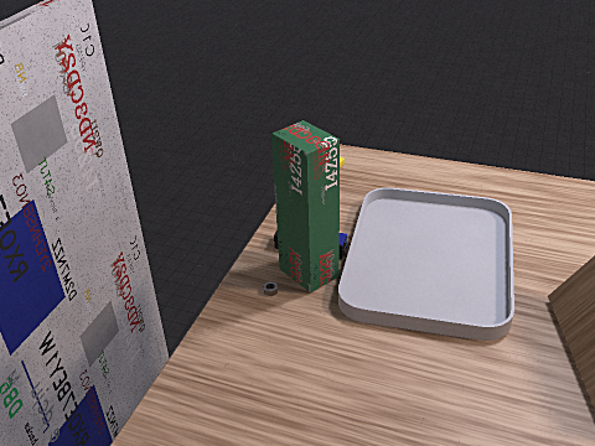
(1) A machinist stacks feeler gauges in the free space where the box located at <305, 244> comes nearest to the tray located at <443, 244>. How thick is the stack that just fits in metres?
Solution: About 0.006m.
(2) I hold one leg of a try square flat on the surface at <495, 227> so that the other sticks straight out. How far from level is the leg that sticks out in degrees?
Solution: About 90°.
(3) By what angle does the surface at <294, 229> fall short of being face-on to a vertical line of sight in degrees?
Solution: About 90°.
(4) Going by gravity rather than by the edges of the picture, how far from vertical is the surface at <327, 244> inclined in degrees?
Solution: About 0°.
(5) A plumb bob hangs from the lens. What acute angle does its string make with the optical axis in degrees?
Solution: About 54°.
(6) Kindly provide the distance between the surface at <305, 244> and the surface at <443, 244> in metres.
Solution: About 0.163m.
